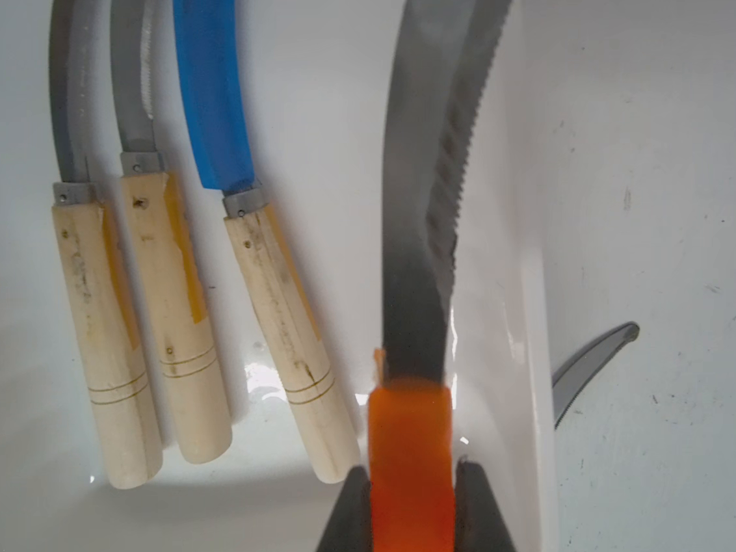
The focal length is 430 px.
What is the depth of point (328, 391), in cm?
21.1
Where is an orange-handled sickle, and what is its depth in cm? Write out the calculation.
Pixel: (409, 404)
Opposite edges: (370, 495), (454, 493)
Size in the image = √((454 − 370)² + (495 − 493)²) = 84 px
True size ≈ 1.5 cm
Distance from the camera = focal length × true size / size in the image = 430 × 1.5 / 84 = 7.7 cm
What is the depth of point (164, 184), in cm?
18.9
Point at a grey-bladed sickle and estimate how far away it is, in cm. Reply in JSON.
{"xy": [578, 371], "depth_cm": 23.0}
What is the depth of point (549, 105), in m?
0.203
